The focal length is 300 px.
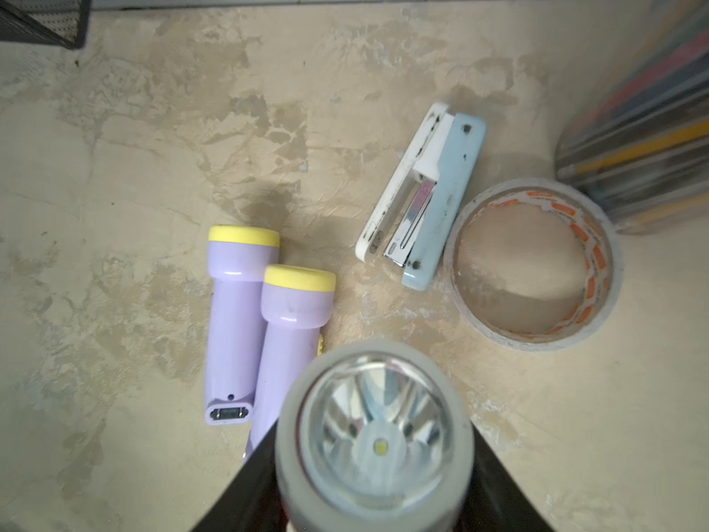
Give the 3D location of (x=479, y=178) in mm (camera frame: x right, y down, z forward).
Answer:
(84, -54, 194)

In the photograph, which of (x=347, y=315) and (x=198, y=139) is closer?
(x=347, y=315)

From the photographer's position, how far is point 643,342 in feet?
0.529

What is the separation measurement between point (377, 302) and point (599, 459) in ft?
0.507

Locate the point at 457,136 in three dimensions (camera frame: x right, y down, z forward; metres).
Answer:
(0.061, -0.071, 0.172)

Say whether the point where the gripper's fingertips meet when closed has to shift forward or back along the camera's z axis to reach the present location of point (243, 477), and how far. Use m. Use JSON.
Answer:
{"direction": "back", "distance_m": 0.025}

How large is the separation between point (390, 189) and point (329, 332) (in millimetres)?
103

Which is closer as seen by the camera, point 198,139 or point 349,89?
point 349,89

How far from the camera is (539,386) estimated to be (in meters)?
0.175

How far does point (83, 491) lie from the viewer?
0.894ft

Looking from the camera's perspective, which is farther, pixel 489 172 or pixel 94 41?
pixel 94 41

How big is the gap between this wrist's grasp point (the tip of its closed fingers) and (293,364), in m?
0.104

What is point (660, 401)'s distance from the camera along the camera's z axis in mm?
157

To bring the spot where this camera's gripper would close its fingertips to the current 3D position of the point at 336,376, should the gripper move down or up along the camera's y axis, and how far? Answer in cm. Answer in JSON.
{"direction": "up", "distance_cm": 2.0}

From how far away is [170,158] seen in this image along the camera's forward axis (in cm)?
27.4

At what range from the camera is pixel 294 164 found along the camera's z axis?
9.31 inches

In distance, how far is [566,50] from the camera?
0.184 metres

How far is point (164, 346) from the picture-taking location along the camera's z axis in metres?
0.260

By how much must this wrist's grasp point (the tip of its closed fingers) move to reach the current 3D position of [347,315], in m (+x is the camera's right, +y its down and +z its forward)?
(-0.011, -0.017, 0.119)

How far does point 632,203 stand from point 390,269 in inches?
5.31

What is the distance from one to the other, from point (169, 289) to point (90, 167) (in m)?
0.151

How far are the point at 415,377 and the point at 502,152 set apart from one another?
0.165 m

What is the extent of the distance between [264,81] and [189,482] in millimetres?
305

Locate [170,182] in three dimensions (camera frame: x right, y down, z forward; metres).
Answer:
(-0.160, -0.068, 0.272)

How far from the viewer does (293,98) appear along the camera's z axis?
0.242 m

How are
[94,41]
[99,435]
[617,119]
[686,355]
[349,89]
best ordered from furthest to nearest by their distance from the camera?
[94,41]
[99,435]
[349,89]
[686,355]
[617,119]

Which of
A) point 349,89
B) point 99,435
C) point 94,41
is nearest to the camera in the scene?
point 349,89
